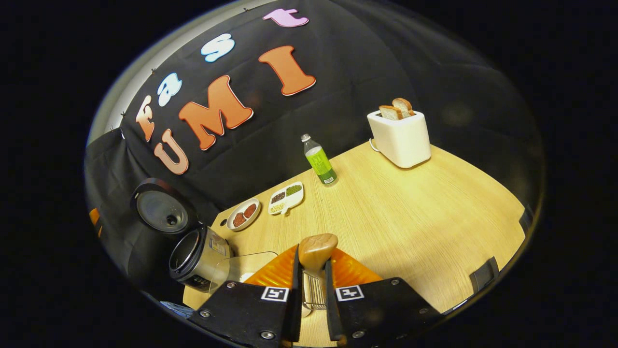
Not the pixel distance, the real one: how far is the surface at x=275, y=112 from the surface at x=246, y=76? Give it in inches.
Approximately 10.0 in.
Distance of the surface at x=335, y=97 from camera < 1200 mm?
yes
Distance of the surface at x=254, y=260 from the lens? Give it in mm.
Depth: 344 mm.
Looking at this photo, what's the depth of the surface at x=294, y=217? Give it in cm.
That's 48.3 cm.
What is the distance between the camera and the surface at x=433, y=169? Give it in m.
Depth: 0.323 m.
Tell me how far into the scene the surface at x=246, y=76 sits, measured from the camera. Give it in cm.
The surface at x=246, y=76 sits about 50.3 cm away.
